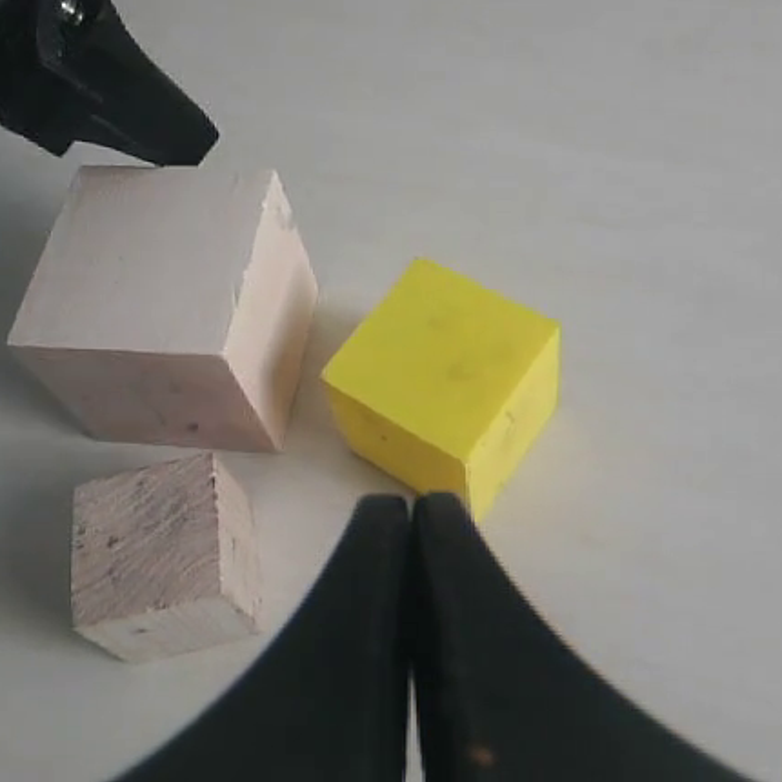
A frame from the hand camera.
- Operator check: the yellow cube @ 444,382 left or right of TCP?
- right
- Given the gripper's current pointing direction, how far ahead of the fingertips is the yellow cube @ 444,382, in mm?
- 171 millimeters
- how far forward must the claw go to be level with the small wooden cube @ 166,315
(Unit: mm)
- 182 millimeters
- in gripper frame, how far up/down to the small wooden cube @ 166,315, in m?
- 0.03 meters down
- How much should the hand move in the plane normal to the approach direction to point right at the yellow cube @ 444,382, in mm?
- 16 millimeters to the right / 53 millimeters down
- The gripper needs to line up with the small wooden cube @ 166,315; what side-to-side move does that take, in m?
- 0.08 meters to the left
